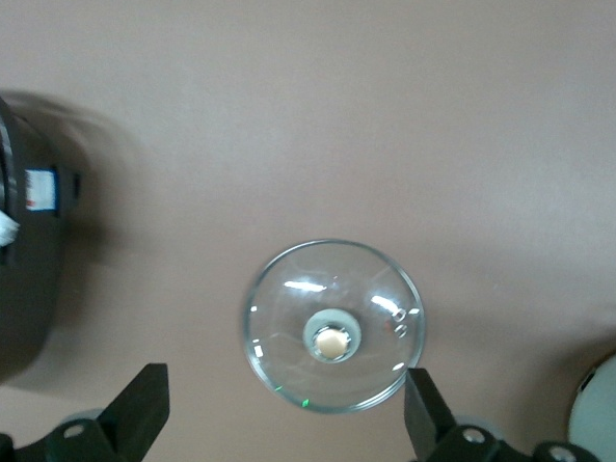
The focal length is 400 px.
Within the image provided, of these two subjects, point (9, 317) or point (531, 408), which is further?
point (531, 408)

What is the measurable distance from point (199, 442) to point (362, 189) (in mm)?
427

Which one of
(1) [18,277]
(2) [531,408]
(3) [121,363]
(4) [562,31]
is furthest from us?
(3) [121,363]

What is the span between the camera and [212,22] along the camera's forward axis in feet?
1.688

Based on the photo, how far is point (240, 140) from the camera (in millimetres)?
526

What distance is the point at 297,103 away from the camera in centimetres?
51.5

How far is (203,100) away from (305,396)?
421 mm

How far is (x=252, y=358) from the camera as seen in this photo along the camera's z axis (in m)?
0.552

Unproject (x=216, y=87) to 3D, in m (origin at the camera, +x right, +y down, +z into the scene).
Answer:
(-0.118, -0.185, 0.522)

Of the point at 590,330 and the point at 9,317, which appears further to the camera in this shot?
the point at 590,330

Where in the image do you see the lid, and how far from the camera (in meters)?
[333,326], 0.486 meters

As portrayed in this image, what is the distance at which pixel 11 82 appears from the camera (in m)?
0.543

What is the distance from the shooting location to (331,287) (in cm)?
53.5

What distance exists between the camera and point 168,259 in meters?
0.550

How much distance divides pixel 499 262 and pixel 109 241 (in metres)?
0.522

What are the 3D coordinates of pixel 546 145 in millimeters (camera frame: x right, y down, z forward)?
(297, -106, 495)

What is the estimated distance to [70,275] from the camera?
0.564 meters

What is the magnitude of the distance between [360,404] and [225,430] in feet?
0.645
